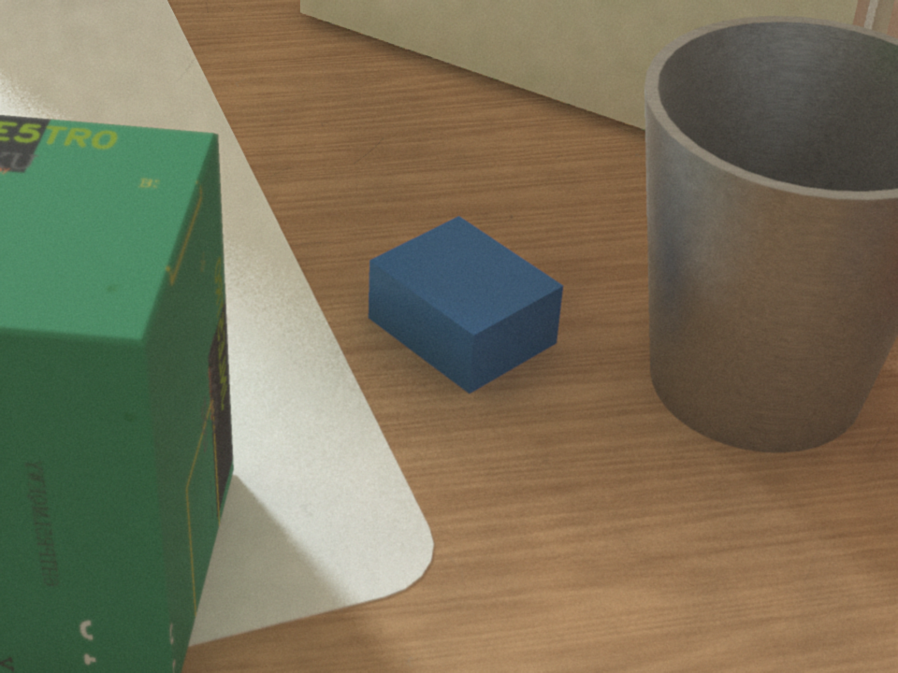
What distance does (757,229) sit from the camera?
365 mm

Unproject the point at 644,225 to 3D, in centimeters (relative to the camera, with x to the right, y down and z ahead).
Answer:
(5.7, -3.2, 48.9)

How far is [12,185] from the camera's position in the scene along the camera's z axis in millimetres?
322

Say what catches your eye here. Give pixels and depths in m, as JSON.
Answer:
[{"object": "cup", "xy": [762, 251], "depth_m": 0.369}]

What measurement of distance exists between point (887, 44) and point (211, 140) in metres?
0.172

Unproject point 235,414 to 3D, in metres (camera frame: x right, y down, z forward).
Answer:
(-0.053, 0.019, 0.417)

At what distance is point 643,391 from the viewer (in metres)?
0.432

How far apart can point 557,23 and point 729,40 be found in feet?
0.382

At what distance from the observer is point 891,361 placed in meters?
0.446

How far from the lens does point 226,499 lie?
0.394 meters

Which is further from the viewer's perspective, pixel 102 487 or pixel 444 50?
pixel 444 50

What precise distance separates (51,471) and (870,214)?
0.178 m

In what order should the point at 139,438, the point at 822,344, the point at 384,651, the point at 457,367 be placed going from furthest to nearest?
the point at 457,367 > the point at 822,344 > the point at 384,651 > the point at 139,438

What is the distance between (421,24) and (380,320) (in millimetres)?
141

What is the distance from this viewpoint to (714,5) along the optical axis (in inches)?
19.19

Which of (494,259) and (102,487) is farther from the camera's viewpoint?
(494,259)

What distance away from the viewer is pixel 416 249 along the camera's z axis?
0.442 meters

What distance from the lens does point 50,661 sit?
345 millimetres
